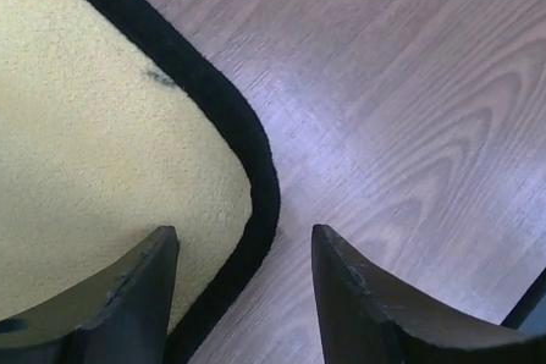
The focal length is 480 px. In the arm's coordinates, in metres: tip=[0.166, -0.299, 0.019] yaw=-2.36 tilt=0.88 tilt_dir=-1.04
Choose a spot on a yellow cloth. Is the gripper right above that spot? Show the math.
Yellow cloth: at (21, 150)
Where the gripper would land: (231, 226)
Error right in the image ≈ -0.064 m
Error up in the image ≈ 0.026 m
Image right, in the arm's axes = (cos(yaw), sin(yaw)) = (cos(-2.36), sin(-2.36)) = (-0.710, -0.704)
Image up, in the arm's axes = (-sin(yaw), cos(yaw)) = (0.704, -0.710)
Move = error right × image right + error up × image up = -0.064 × (-0.710, -0.704) + 0.026 × (0.704, -0.710) = (0.064, 0.027) m
Target = tip + move = (0.166, -0.299) + (0.064, 0.027) = (0.230, -0.272) m
Distance to move = √(0.064² + 0.027²) = 0.069 m
Lined up (within 0.02 m)? 0.069 ≥ 0.02, so no
